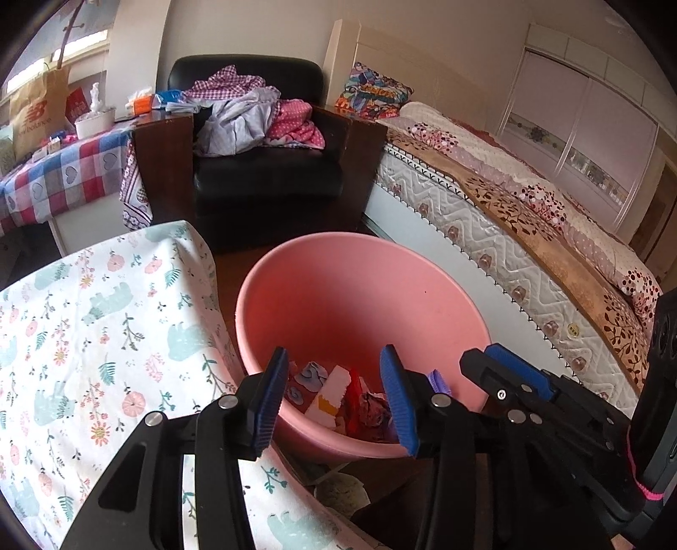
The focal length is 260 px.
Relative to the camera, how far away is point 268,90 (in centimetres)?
82.3

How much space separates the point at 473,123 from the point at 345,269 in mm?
2490

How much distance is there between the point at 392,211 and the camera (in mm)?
1047

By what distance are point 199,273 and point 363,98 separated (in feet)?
4.50

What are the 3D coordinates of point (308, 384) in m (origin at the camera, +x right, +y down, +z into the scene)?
(-0.031, 0.110, 0.278)

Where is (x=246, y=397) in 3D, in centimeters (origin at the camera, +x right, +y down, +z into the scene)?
(-3.2, 3.9, 8.2)

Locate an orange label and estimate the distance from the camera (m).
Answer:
[327,406], 0.251 m

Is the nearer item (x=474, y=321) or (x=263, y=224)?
(x=474, y=321)

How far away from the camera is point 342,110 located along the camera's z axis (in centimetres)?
106.0

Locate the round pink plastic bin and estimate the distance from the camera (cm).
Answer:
(423, 292), 28.7 cm

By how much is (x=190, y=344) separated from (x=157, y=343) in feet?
0.11

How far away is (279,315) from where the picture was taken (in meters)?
0.24

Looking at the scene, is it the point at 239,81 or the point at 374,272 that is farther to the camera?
the point at 239,81

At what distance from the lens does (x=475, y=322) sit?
0.23m

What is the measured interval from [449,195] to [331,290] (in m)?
0.70

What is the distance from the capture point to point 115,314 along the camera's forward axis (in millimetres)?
180

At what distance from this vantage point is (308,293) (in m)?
0.28

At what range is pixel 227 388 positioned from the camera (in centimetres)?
16.3

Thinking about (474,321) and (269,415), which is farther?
(474,321)

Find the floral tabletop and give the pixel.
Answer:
[85, 339]
